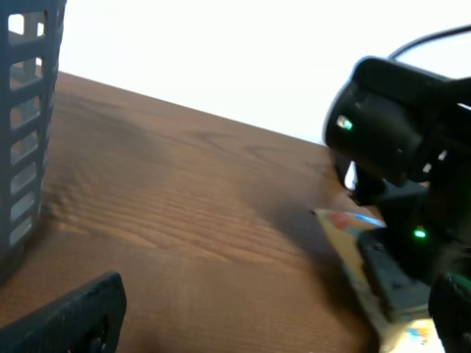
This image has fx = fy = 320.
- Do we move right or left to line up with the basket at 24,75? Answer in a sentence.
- The lateral correction needed for the basket at 24,75 is to the left.
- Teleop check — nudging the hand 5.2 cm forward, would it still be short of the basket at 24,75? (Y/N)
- Y
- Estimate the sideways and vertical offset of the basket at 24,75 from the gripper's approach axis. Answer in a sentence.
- Aligning the claw with the basket at 24,75 in the tool frame takes 13.2 cm to the left and 4.8 cm up.
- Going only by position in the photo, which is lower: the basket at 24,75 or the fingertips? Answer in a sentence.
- In the photo, the fingertips appear lower than the basket at 24,75.
